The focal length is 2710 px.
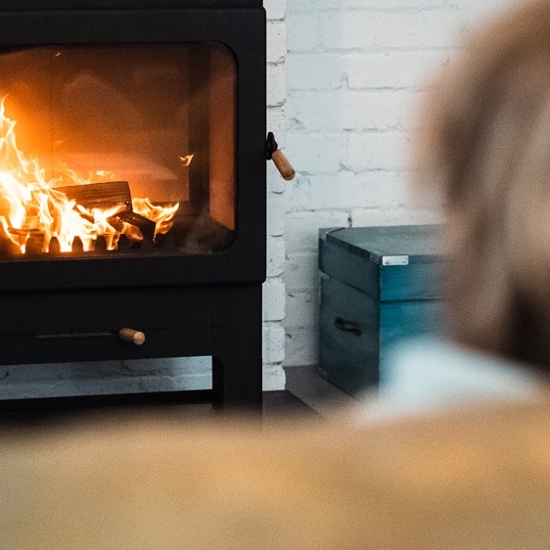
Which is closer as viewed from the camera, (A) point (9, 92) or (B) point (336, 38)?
(A) point (9, 92)

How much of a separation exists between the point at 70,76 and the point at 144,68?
0.14m

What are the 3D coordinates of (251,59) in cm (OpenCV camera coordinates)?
(-4, -39, 489)

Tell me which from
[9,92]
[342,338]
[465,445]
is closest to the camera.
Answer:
[465,445]

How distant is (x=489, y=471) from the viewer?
1026 mm

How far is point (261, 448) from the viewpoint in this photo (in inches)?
40.5

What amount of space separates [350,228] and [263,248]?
1.15 meters

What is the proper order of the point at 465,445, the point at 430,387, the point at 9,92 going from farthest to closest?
the point at 9,92
the point at 430,387
the point at 465,445

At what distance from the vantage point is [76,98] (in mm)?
5034

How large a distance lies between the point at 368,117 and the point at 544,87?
4786mm

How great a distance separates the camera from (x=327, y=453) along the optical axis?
1.03m

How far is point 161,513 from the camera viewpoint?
0.97 meters

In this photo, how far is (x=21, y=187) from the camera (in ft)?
16.3

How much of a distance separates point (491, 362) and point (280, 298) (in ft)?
14.6

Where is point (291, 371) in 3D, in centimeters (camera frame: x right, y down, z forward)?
(4, 22, 626)

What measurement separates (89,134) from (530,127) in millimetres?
3792

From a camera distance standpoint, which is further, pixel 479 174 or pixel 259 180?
pixel 259 180

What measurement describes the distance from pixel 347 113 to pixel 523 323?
474 cm

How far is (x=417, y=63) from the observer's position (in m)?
6.12

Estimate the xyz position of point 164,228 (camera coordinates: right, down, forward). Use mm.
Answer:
(-207, -87, 5105)

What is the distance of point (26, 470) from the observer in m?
1.00

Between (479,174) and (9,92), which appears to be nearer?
(479,174)

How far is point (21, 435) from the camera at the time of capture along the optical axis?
515 centimetres
